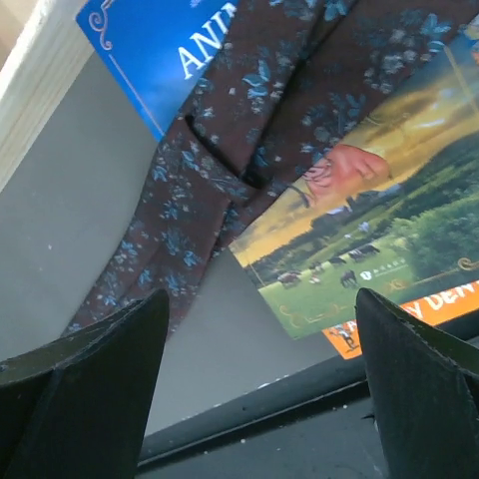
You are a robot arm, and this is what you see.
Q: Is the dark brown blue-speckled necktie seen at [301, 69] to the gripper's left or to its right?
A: right
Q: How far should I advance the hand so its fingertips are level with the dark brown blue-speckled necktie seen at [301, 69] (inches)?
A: around 3.2 in
